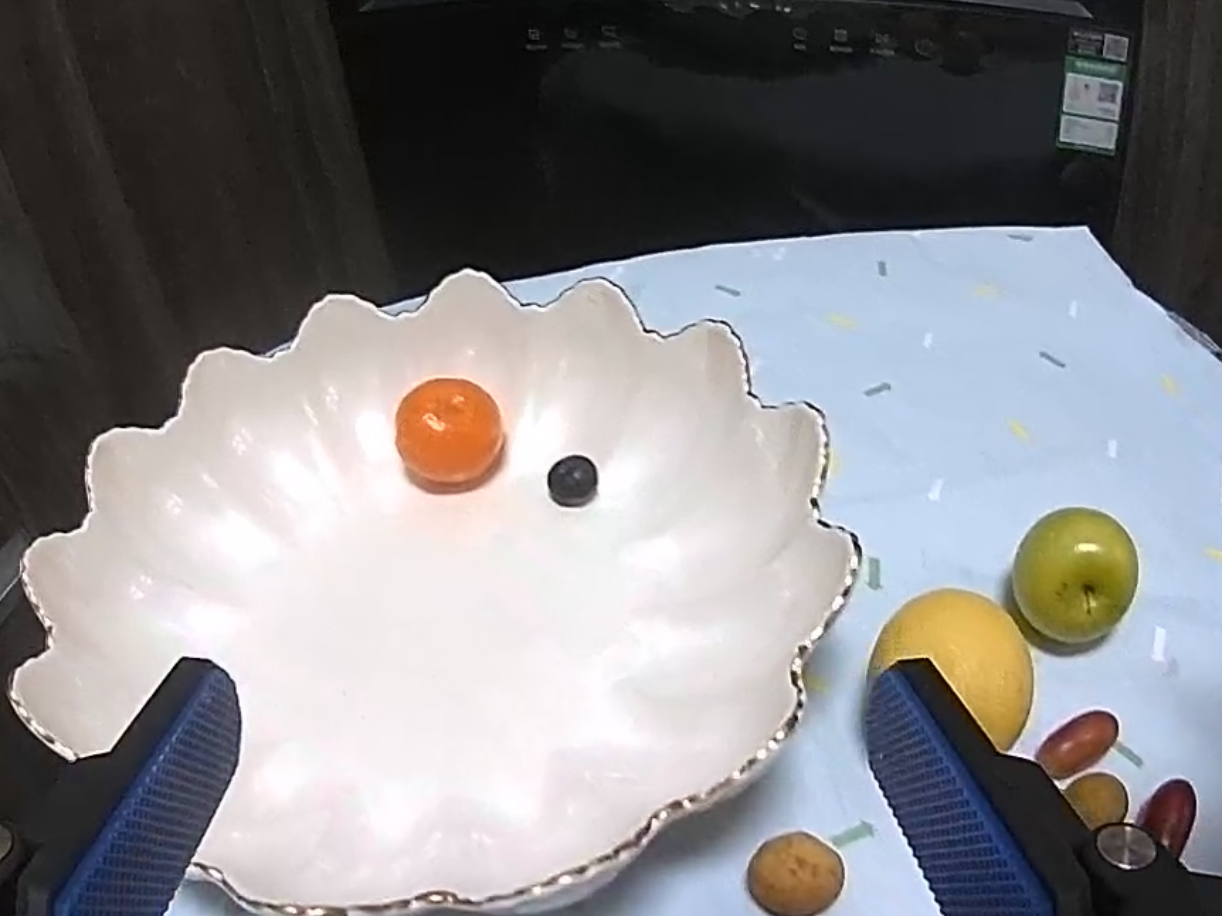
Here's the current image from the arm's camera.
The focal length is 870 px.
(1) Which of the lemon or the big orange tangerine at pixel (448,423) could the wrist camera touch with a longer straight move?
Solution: The big orange tangerine.
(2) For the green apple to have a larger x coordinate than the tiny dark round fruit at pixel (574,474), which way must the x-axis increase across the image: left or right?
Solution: Right.
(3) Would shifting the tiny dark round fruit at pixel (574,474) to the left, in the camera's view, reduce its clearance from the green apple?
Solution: No.
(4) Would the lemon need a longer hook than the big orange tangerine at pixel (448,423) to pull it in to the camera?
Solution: No.
